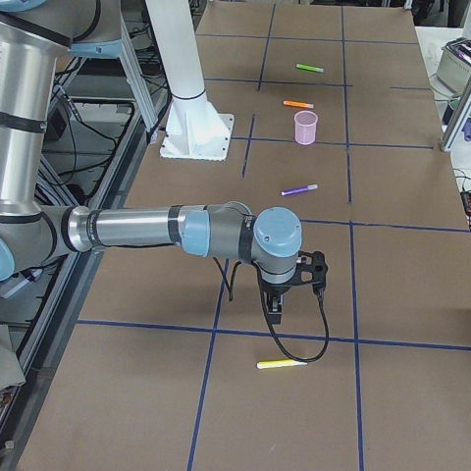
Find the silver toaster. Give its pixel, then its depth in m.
(458, 57), 1.772 m
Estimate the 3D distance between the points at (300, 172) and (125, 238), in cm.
79.5
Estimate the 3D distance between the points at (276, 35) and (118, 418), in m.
1.888
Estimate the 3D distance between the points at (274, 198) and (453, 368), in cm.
76.3
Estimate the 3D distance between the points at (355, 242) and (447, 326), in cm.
36.5
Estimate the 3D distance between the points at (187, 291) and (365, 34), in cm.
169.0
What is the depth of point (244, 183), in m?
1.347
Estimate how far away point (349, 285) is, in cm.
110.8
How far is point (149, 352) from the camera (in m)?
0.988
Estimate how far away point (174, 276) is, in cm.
112.4
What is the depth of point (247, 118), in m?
1.559
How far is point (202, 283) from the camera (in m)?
1.113
